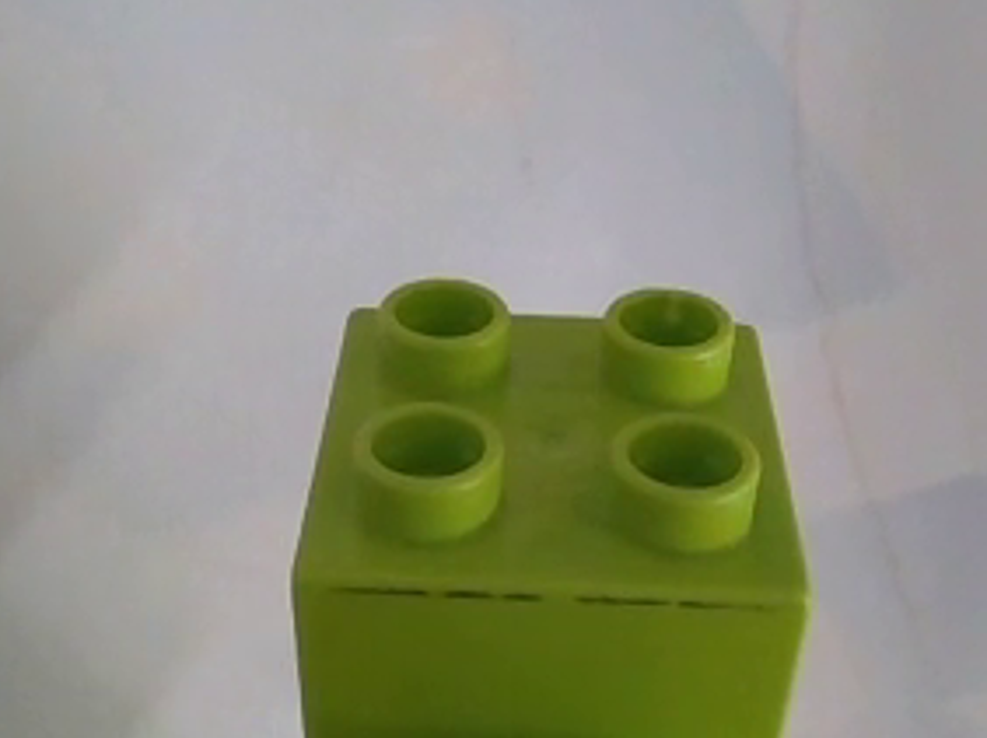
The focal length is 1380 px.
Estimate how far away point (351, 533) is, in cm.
8.4
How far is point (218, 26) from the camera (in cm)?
15.7
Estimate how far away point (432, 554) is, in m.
0.083
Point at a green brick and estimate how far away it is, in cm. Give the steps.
Location: (547, 568)
Edge pixels: (307, 529), (800, 552)
Span in the image = √((800 − 307)² + (552 − 529)²) = 494 px
True span ≈ 3.0 cm
Depth = focal length × true span ÷ span in the image = 1380 × 3.0 ÷ 494 = 8.4 cm
